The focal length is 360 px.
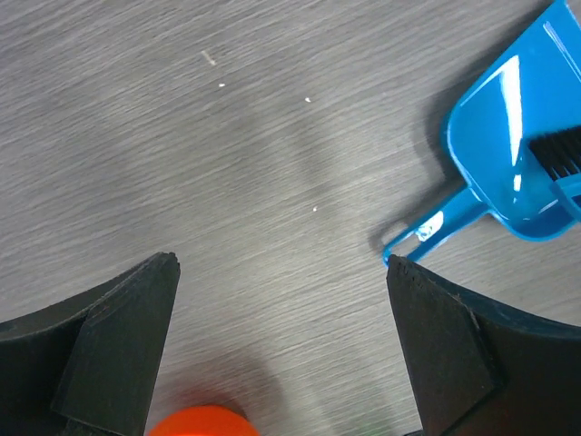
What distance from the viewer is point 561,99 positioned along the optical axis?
22.8cm

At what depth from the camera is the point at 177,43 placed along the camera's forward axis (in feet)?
0.719

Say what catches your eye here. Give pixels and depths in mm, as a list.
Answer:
- orange ball [195, 422]: 242 mm
- bare table [182, 163]: 239 mm

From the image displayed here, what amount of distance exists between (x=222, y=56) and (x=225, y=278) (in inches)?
5.91

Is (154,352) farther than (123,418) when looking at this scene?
Yes

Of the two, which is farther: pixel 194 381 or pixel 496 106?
pixel 194 381

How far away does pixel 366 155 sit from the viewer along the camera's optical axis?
239 mm

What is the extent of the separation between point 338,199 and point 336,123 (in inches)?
1.99

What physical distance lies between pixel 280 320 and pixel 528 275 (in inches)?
7.46

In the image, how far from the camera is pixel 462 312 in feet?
0.285

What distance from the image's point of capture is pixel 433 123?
0.234 meters

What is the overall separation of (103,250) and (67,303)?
179mm

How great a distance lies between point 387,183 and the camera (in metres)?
0.244

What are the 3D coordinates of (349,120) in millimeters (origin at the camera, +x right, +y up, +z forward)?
(38, 65, 233)

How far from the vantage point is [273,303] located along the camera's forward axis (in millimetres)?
267

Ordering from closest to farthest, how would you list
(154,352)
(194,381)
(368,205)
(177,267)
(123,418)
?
1. (123,418)
2. (154,352)
3. (177,267)
4. (368,205)
5. (194,381)

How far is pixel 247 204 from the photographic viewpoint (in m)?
0.247

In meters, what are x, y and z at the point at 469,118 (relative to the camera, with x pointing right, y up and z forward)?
(0.116, 0.066, 0.230)
